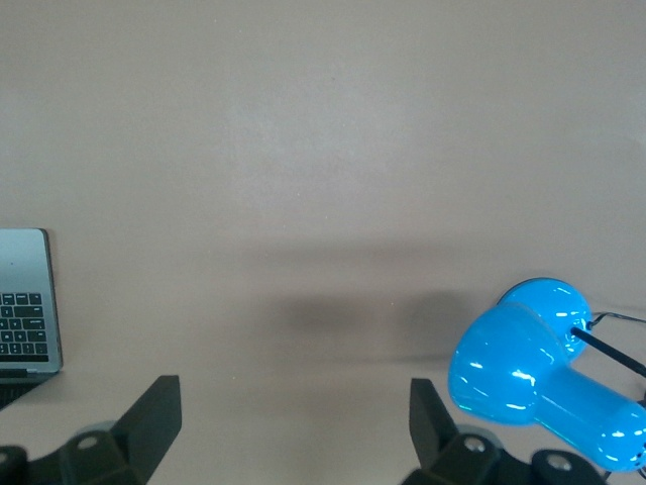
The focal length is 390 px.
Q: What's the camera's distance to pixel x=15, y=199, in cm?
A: 53.4 cm
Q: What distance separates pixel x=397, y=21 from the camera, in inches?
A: 19.6 in
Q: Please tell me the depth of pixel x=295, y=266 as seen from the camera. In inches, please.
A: 21.6 in
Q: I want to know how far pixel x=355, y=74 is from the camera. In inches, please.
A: 20.0 in
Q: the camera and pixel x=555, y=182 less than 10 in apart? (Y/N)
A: N
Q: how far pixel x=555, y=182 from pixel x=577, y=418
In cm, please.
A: 34.6 cm
